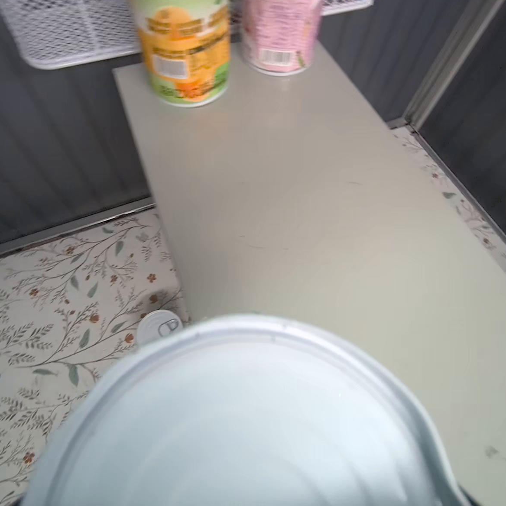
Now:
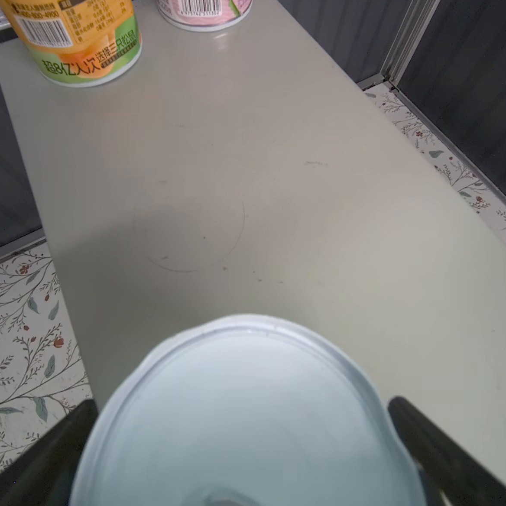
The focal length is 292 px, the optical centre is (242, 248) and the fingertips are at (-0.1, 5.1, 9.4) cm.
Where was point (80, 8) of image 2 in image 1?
[199, 54]
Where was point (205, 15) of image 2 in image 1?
[278, 64]
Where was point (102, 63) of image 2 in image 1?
[201, 92]
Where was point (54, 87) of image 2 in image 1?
[162, 104]
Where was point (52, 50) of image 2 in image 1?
[171, 79]
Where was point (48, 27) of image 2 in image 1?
[174, 64]
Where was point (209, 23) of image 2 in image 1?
[279, 70]
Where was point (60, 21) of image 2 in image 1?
[184, 62]
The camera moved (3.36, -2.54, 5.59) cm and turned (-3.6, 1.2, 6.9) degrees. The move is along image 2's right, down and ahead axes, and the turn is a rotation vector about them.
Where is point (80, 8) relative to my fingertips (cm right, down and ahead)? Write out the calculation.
Same point in image 1: (199, 54)
Lens distortion: small
Without the rotation = (199, 54) rotated by (3.6, -1.2, -6.9) degrees = (165, 33)
Disparity in x = 165 − 80 = 85 px
Pixels from centre = 165 − 242 = -77 px
Depth = (focal length × move right − pixels from centre × move ahead) / disparity = (292 × 3.36 − (-77) × 5.59) / 85 = (981.12 − (-430.43)) / 85 = 1411.55 / 85 = 16.6 cm
Right of the camera ≈ -9.2 cm
Down from the camera ≈ -12.8 cm
Offset = (right, down, depth) − fingertips = (-9.2, -12.8, 16.6) − (-0.1, 5.1, 9.4) = (-9.1, -17.9, 7.2) cm
Between the fingers? no
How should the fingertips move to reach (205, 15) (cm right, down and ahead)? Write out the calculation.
Same point in image 1: (278, 64)
Lens distortion: small
Without the rotation = (278, 64) rotated by (3.6, -1.2, -6.9) degrees = (249, 35)
Disparity in x = 249 − 205 = 44 px
Pixels from centre = 249 − 242 = 7 px
Depth = (focal length × move right − pixels from centre × move ahead) / disparity = (292 × 3.36 − 7 × 5.59) / 44 = (981.12 − 39.13) / 44 = 941.99 / 44 = 21.4 cm
Right of the camera ≈ -2.7 cm
Down from the camera ≈ -16.0 cm
Offset = (right, down, depth) − fingertips = (-2.7, -16.0, 21.4) − (-0.1, 5.1, 9.4) = (-2.6, -21.1, 12.0) cm
Between the fingers? no
